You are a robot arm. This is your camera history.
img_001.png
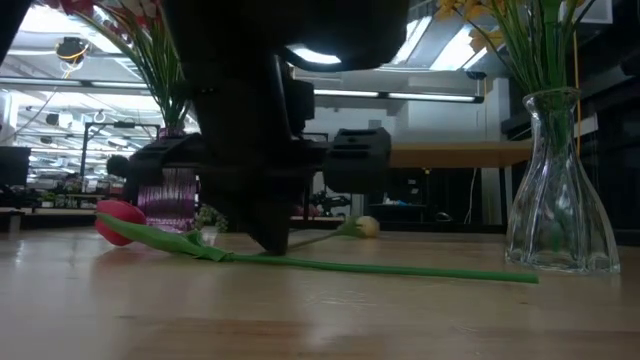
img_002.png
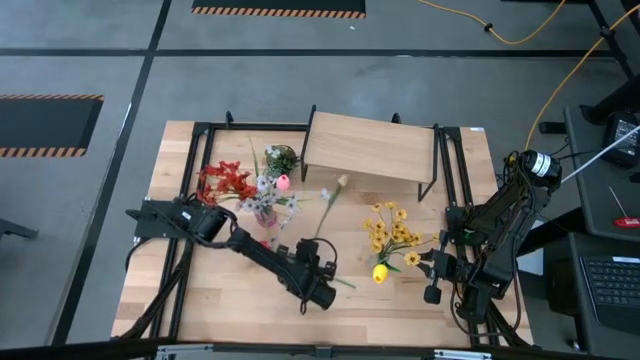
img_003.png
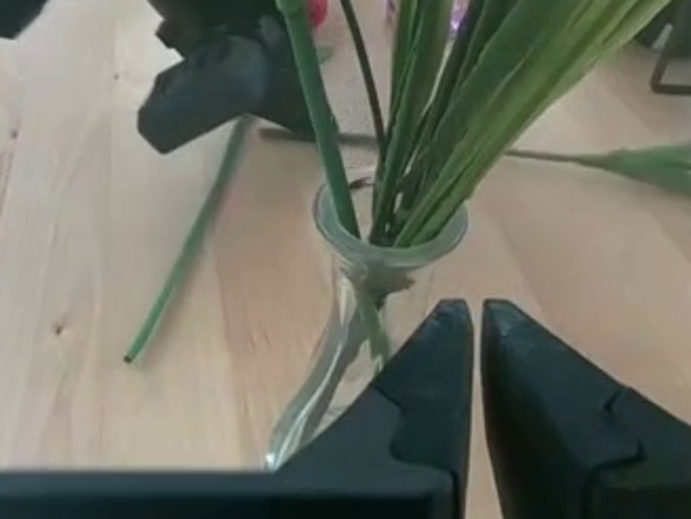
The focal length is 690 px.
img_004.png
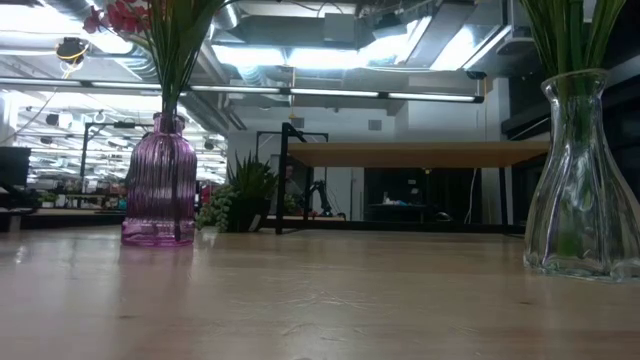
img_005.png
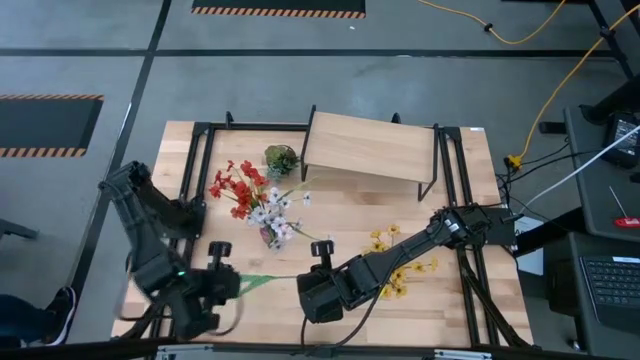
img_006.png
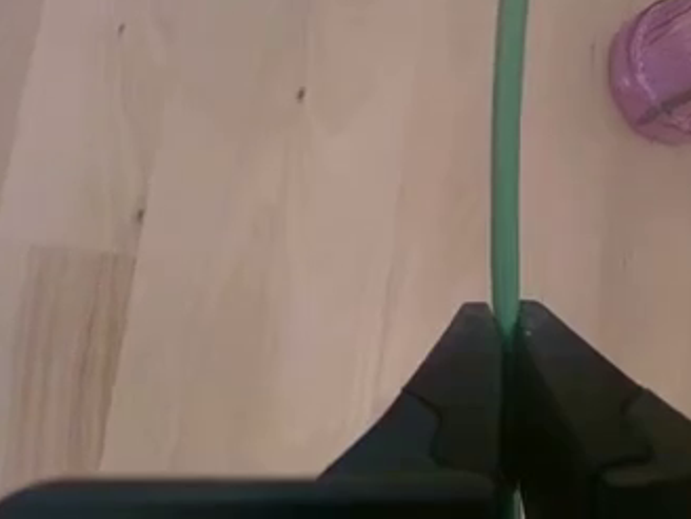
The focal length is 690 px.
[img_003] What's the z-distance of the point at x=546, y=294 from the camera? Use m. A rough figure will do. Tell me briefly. 0.32 m, roughly.
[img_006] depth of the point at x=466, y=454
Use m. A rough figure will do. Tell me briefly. Close to 0.06 m.
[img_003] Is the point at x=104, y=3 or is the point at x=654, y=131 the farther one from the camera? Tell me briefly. the point at x=104, y=3
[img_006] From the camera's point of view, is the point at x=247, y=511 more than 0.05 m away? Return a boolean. false
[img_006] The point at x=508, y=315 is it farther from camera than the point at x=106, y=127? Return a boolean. false
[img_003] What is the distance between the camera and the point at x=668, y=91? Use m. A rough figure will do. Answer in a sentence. It's roughly 0.46 m from the lens.
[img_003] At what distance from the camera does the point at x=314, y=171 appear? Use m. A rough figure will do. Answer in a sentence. That's 0.37 m.
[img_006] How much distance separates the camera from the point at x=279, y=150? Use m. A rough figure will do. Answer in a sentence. The camera is 0.26 m from the point at x=279, y=150.
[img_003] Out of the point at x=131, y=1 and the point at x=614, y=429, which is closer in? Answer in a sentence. The nearer one is the point at x=614, y=429.
